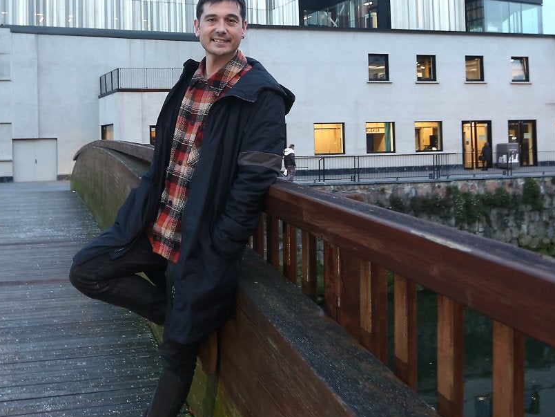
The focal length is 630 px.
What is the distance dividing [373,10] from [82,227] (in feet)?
115

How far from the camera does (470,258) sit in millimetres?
1426

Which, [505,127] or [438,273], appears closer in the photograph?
[438,273]

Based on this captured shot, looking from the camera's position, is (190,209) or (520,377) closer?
(520,377)

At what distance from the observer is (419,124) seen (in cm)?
2958

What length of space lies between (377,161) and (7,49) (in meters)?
17.2

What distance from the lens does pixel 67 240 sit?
7265 mm

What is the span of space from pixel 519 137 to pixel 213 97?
3136cm

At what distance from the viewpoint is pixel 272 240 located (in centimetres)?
282

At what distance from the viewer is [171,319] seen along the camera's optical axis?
2.34 metres

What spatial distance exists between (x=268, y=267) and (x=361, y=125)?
26.2 meters

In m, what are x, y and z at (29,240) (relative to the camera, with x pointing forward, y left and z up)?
(7.30, 2.96, -0.38)

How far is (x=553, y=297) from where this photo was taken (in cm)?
117

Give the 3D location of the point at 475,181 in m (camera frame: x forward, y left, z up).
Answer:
(20.56, -6.00, 0.93)

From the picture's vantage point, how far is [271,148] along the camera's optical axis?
2.24 metres

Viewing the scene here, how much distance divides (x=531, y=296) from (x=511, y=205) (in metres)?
20.3

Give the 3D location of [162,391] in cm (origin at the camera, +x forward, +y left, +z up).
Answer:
(248, 45, -69)

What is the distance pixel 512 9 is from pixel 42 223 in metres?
34.8

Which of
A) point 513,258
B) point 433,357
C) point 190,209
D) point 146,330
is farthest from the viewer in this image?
point 433,357

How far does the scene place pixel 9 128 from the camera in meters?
27.1

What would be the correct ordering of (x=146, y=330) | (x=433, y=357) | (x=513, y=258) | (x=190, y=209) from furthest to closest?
(x=433, y=357), (x=146, y=330), (x=190, y=209), (x=513, y=258)

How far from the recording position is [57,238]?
24.4ft

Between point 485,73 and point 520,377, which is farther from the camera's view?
point 485,73
